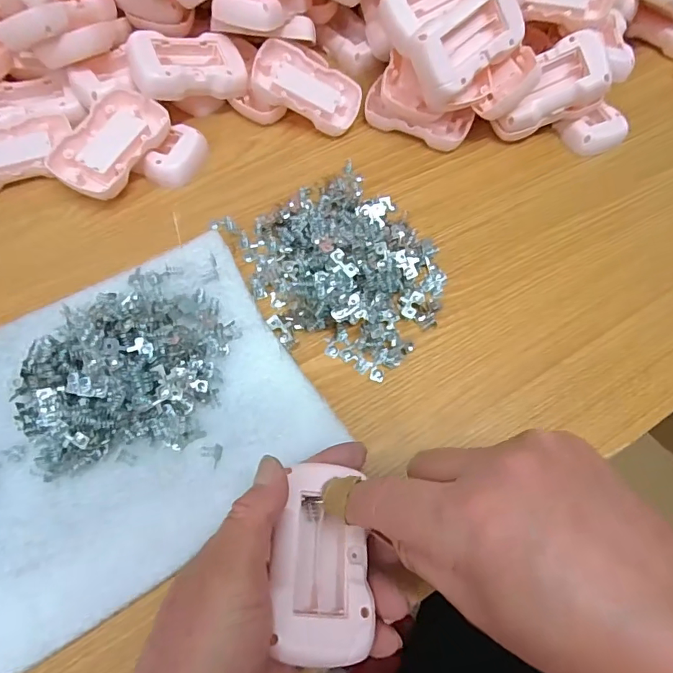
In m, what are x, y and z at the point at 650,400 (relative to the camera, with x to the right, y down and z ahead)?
(0.210, 0.043, 0.325)

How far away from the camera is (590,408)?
32.1 cm

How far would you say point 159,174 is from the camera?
1.193 feet

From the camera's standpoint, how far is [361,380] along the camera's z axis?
12.46 inches

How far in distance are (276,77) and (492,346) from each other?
0.884ft

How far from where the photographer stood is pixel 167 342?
29.4 centimetres

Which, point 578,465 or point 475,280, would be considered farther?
point 475,280

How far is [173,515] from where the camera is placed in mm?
266

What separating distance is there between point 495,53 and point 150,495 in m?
0.383

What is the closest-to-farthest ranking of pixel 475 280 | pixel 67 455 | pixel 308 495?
1. pixel 308 495
2. pixel 67 455
3. pixel 475 280

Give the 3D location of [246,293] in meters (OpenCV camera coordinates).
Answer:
(-0.061, -0.029, 0.328)

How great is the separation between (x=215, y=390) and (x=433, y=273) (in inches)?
6.86

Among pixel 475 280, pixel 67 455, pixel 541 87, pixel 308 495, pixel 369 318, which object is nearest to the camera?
pixel 308 495

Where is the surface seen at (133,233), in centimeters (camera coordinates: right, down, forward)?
(-14.9, -7.6, 35.7)

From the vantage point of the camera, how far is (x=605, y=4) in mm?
396

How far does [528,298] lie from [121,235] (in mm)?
300

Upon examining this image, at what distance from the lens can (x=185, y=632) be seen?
182 millimetres

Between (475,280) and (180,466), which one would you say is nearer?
(180,466)

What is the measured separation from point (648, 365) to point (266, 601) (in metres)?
0.295

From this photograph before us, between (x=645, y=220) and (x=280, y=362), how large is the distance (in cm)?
31.9

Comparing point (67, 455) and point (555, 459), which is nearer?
point (555, 459)

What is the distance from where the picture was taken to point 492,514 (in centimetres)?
16.4

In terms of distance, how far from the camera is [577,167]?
0.411 meters
